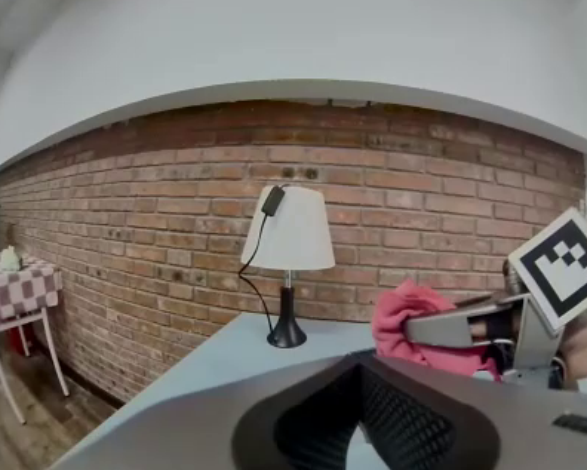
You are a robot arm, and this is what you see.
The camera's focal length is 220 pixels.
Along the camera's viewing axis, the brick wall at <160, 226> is 79.2 cm out.
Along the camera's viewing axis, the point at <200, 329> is 75.7 cm out.
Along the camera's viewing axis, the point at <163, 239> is 78.8 cm out.
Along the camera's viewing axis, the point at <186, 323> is 77.2 cm out.
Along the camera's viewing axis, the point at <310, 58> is 52.7 cm out.
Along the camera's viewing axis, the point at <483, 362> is 13.4 cm out.
